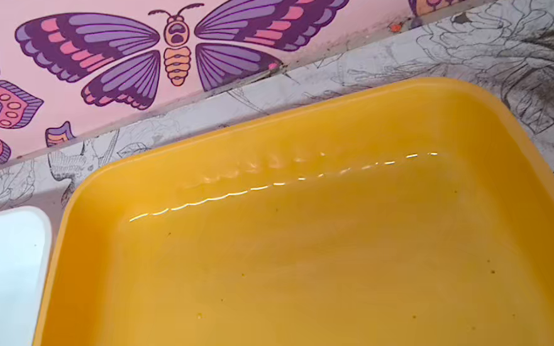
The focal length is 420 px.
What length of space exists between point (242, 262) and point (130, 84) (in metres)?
0.269

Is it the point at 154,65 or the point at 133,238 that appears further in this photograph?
the point at 154,65

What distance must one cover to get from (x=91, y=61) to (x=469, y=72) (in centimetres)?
39.3

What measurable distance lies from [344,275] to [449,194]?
0.101m

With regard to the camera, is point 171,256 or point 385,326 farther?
point 171,256

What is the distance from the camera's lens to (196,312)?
0.360 m

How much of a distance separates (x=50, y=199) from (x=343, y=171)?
0.341 metres

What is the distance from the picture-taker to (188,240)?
0.398 metres

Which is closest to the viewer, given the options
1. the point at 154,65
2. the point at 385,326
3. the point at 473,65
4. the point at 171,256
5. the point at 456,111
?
the point at 385,326

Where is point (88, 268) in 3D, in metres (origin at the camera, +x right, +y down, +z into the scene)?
(-0.173, 0.083, 0.365)

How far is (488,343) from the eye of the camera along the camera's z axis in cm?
31.8

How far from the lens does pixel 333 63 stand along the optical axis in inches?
19.14

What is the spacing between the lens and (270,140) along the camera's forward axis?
0.376 metres

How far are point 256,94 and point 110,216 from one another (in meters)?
0.207

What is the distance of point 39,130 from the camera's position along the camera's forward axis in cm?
53.4

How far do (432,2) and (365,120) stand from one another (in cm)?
21.7

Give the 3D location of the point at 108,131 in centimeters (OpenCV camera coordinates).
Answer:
(-22.9, -5.3, 54.1)

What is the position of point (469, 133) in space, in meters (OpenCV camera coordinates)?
(0.134, -0.029, 0.359)

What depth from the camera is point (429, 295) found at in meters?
0.339

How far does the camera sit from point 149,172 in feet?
1.268

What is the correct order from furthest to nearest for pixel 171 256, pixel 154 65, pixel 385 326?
pixel 154 65
pixel 171 256
pixel 385 326

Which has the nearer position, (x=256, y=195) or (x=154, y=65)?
(x=256, y=195)

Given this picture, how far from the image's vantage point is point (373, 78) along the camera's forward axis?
46.2 cm
